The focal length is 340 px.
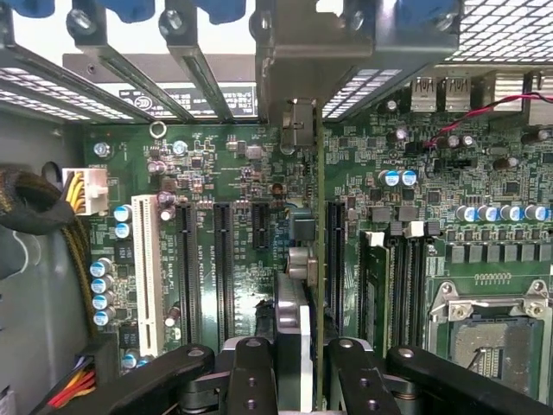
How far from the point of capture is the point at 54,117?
0.156 metres

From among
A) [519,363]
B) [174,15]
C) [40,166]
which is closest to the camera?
[174,15]

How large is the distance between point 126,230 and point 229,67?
117 millimetres

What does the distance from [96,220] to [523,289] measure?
249mm

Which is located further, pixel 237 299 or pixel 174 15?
pixel 237 299

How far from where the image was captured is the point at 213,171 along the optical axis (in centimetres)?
18.6

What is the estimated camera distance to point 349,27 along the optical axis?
78 mm

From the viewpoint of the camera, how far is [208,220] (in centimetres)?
18.8

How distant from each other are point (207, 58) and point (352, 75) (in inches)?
1.63

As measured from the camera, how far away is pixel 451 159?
190mm

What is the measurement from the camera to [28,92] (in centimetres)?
11.3

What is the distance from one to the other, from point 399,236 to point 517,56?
97 millimetres

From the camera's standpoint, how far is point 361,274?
193 mm

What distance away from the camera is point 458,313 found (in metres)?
0.195

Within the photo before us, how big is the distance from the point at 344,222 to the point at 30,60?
0.483 feet

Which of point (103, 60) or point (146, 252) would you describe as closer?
point (103, 60)

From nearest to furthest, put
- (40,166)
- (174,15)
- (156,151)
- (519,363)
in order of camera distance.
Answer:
(174,15)
(40,166)
(156,151)
(519,363)

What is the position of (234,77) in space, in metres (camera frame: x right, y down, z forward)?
(-0.013, -0.043, 0.108)

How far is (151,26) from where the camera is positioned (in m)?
0.075

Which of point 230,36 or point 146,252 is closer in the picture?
point 230,36

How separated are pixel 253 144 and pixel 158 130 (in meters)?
0.052

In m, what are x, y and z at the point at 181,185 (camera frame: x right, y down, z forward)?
(-0.051, -0.014, 0.185)

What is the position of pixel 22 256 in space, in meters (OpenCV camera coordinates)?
(-0.106, 0.019, 0.141)
